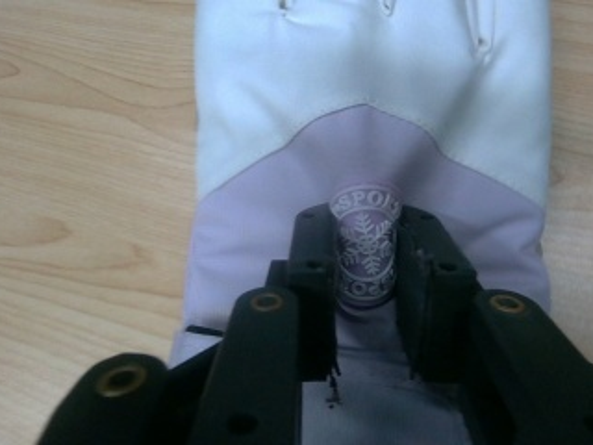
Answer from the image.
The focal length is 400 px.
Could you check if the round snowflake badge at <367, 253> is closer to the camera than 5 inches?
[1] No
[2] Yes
2
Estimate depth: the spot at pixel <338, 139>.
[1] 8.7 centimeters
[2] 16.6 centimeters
1
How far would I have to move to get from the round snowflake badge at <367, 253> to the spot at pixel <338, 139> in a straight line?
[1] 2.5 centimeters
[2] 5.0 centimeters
1
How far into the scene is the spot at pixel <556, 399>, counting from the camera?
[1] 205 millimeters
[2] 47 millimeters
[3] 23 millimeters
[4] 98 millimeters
2
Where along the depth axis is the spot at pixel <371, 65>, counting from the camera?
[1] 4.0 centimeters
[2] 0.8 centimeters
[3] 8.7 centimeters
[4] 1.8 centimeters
3
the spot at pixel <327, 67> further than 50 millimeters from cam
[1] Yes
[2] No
1
